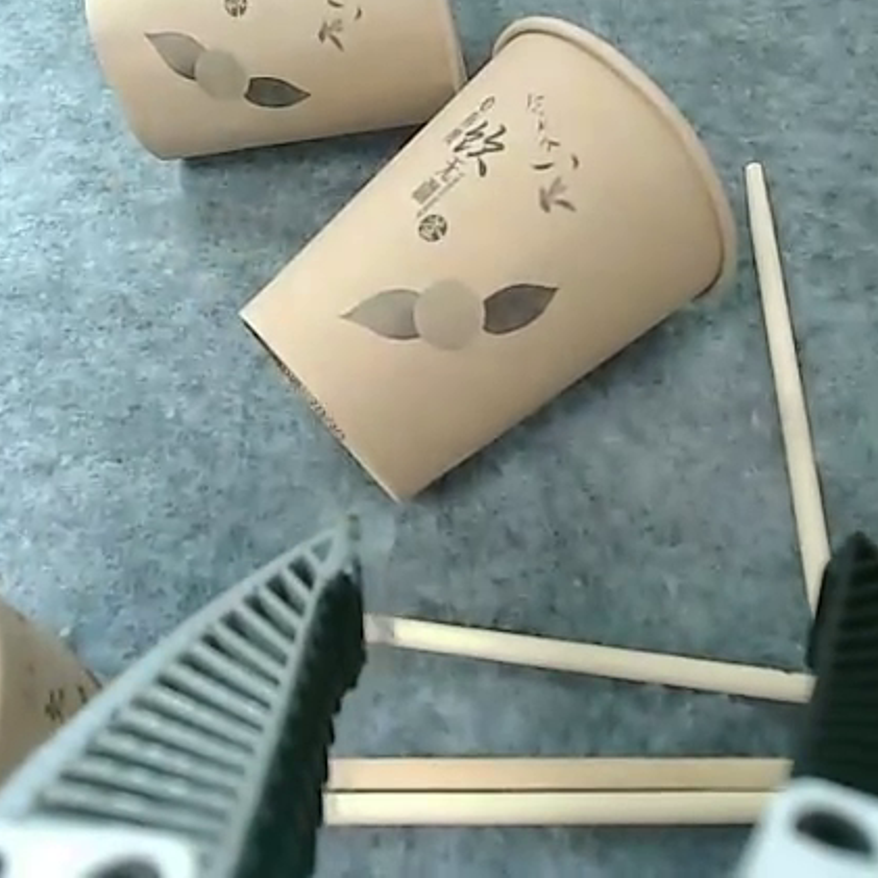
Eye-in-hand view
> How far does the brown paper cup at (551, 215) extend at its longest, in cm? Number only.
8.4
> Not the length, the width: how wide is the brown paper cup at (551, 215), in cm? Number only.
5.7
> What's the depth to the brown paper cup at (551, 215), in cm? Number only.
17.4
